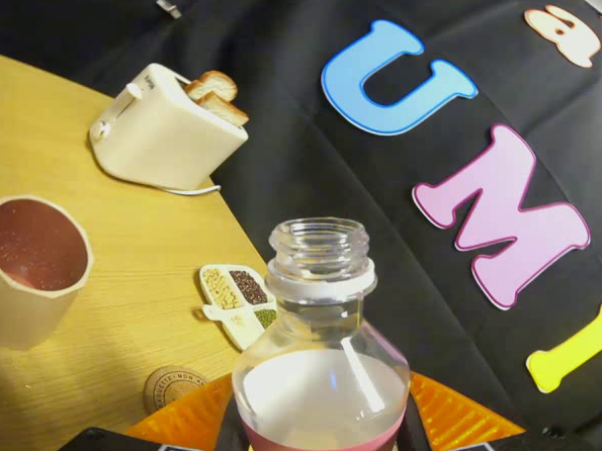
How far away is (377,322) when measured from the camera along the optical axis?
658 millimetres

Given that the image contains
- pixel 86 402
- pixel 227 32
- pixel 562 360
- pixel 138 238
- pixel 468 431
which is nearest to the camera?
pixel 468 431

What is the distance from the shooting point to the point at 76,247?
172mm

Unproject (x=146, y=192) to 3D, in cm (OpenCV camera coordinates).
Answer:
(-24.6, -6.0, 48.3)

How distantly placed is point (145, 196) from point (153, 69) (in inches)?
8.69

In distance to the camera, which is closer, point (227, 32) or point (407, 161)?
point (407, 161)

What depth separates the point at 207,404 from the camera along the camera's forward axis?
101 millimetres

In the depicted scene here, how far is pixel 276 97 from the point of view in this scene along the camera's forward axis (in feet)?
2.391

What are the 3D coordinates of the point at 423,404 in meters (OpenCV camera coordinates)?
(0.042, 0.073, 0.095)

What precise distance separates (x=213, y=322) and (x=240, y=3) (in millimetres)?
975

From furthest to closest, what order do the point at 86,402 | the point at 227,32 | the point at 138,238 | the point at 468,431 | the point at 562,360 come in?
the point at 227,32 → the point at 562,360 → the point at 138,238 → the point at 86,402 → the point at 468,431

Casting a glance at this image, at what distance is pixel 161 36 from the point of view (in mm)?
815

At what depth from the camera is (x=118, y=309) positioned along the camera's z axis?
28.2 cm

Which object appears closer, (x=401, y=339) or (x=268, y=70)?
(x=401, y=339)

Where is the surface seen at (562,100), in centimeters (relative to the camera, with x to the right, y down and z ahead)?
(61.1, -35.3, 55.2)

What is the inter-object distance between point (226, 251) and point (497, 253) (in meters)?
0.533

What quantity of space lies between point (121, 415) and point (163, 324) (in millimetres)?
138

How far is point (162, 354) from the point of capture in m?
0.277

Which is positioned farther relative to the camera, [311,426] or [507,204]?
[507,204]

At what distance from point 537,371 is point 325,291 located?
79.8 cm

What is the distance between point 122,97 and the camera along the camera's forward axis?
37.7 centimetres

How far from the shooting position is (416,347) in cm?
63.4

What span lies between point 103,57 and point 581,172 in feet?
4.484
